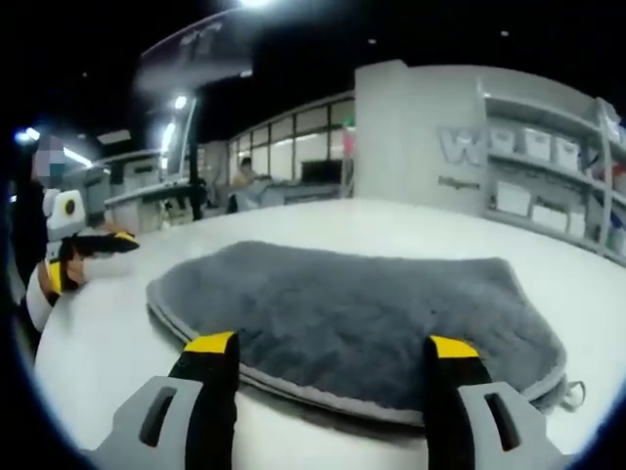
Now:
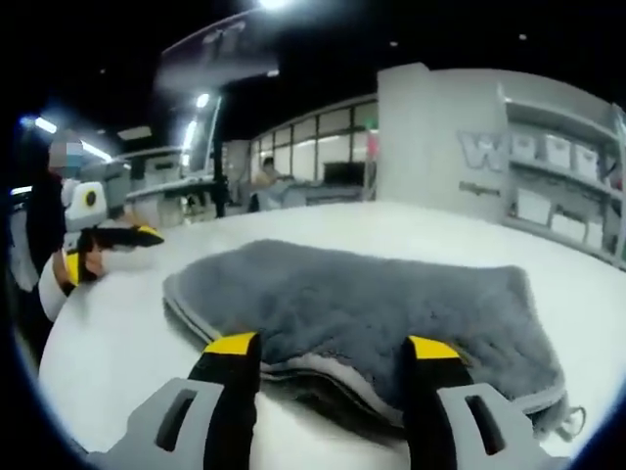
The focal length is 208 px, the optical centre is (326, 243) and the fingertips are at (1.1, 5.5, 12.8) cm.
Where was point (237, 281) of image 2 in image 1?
[218, 284]
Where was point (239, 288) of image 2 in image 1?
[220, 291]
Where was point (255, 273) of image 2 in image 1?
[237, 276]
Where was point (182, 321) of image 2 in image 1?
[166, 326]
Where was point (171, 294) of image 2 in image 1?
[154, 299]
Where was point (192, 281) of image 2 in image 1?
[172, 286]
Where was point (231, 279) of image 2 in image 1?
[212, 282]
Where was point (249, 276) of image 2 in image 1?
[231, 279]
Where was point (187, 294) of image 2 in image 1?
[169, 299]
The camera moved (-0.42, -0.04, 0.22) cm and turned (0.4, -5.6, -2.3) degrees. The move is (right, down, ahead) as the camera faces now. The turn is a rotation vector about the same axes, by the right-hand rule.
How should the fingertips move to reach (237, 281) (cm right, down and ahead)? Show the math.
Match in image 1: (218, 284)
Lens distortion: too large to triangulate
Depth ≈ 14.8 cm
Right of the camera ≈ -6.9 cm
Down from the camera ≈ 2.9 cm
Offset = (right, down, depth) - fingertips = (-6.9, 2.9, 14.8) - (1.1, 5.5, 12.8) = (-8.0, -2.6, 2.0) cm
Between the fingers? no
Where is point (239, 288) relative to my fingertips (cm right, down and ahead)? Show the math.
Match in image 1: (220, 291)
Lens distortion: too large to triangulate
Depth ≈ 14.1 cm
Right of the camera ≈ -6.5 cm
Down from the camera ≈ 3.3 cm
Offset = (right, down, depth) - fingertips = (-6.5, 3.3, 14.1) - (1.1, 5.5, 12.8) = (-7.6, -2.2, 1.3) cm
Between the fingers? no
